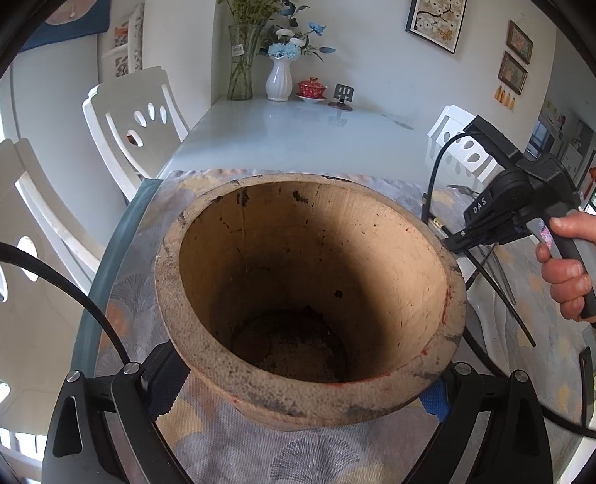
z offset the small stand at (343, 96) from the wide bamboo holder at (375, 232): 664 mm.
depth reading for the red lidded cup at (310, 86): 728 mm.
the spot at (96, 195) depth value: 744 mm.
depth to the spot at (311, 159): 394 mm.
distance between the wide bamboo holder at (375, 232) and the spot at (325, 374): 92 mm.
